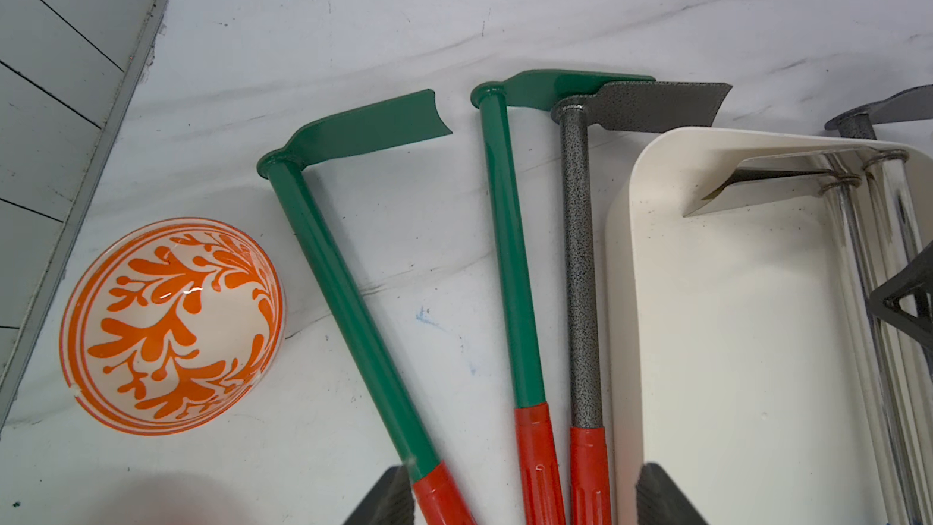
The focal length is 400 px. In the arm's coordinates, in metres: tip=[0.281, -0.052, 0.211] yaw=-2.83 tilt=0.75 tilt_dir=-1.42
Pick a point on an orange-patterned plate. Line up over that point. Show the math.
Orange-patterned plate: pixel (173, 314)
Going straight down, the gripper lands at: (465, 408)
Gap right in the picture: about -0.189 m
Gap up in the picture: about 0.058 m
Picture right, in the arm's axes = (cos(yaw), sin(yaw)) = (cos(-2.83), sin(-2.83)) = (-0.952, -0.307)
Picture up, in the arm's axes = (-sin(yaw), cos(yaw)) = (0.307, -0.952)
Move = gap right * picture right + gap up * picture up = -0.189 * (-0.952, -0.307) + 0.058 * (0.307, -0.952) = (0.198, 0.003) m
Target = tip + move = (0.281, -0.052) + (0.198, 0.003) = (0.479, -0.049) m
Distance to move = sqrt(0.198^2 + 0.003^2) = 0.198 m
Already lined up (within 0.02 m)? 0.198 >= 0.02, so no
